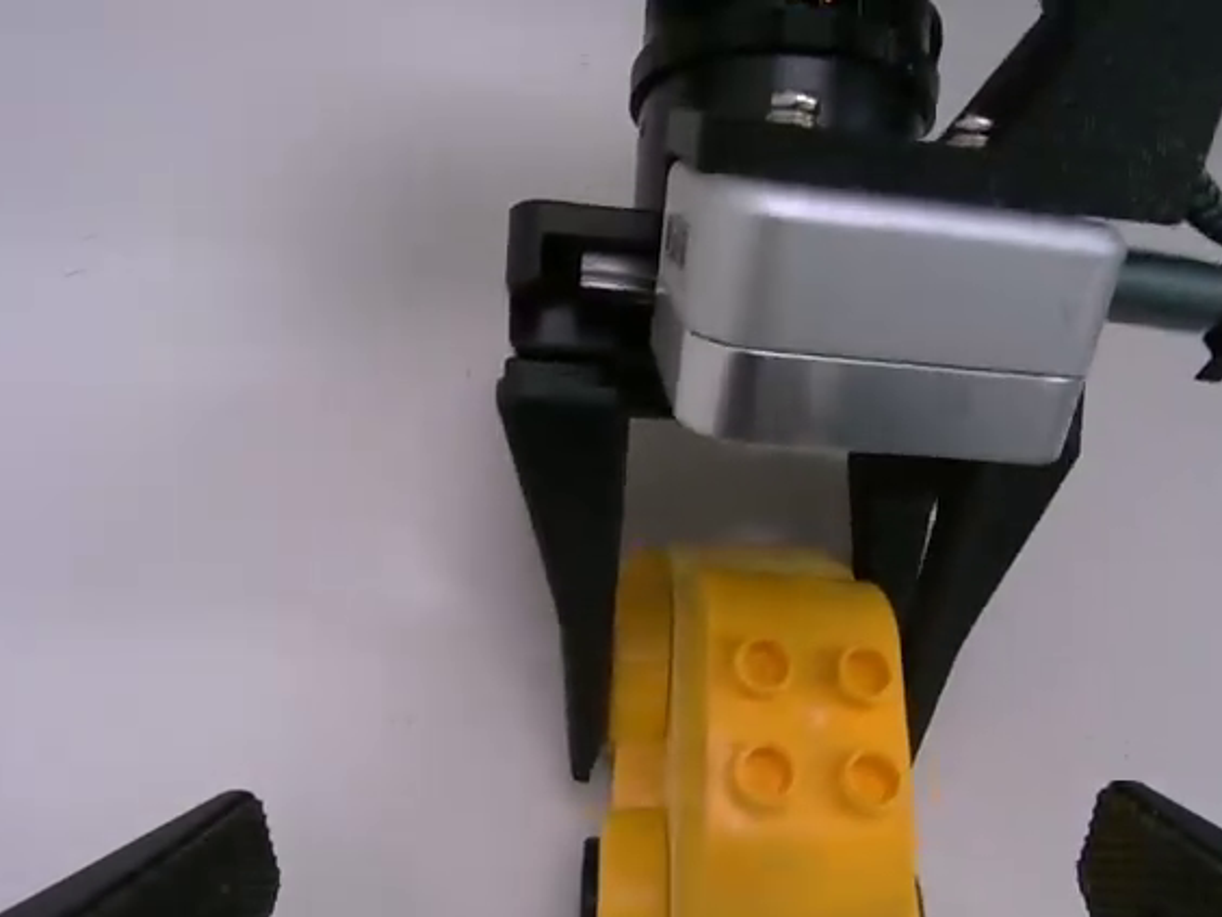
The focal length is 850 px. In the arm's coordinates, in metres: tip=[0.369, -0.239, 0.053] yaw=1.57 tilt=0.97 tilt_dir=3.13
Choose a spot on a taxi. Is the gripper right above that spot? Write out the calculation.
Taxi: at (789, 757)
Where the gripper would land: (675, 878)
Offset right in the picture ≈ 0.018 m
Offset up in the picture ≈ 0.016 m
Picture right, in the arm's axes = (cos(yaw), sin(yaw)) = (cos(1.57), sin(1.57)) = (0.001, 1.000)
Picture up, in the arm's axes = (-sin(yaw), cos(yaw)) = (-1.000, 0.001)
Move = offset right × picture right + offset up × picture up = 0.018 × (0.001, 1.000) + 0.016 × (-1.000, 0.001) = (-0.016, 0.018) m
Target = tip + move = (0.369, -0.239) + (-0.016, 0.018) = (0.353, -0.221) m
Distance to move = √((-0.016)² + 0.018²) = 0.024 m
Lined up (within 0.02 m)? 0.024 ≥ 0.02, so no
